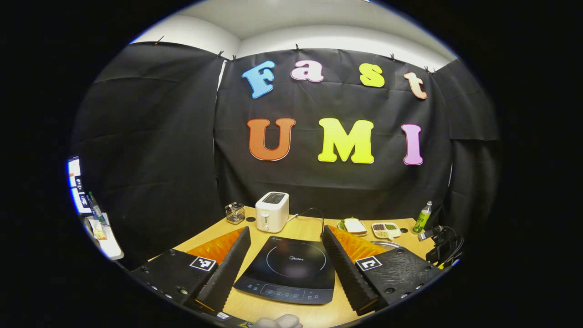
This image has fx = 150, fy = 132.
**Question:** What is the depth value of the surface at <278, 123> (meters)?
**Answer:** 0.826 m

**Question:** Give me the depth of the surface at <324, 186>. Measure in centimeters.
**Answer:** 81.7 cm

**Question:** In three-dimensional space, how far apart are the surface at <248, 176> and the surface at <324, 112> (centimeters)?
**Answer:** 64.6 cm

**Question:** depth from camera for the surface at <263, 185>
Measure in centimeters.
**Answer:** 87.7 cm

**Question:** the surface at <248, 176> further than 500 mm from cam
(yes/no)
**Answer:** yes

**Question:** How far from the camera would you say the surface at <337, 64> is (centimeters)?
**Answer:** 71.4 cm

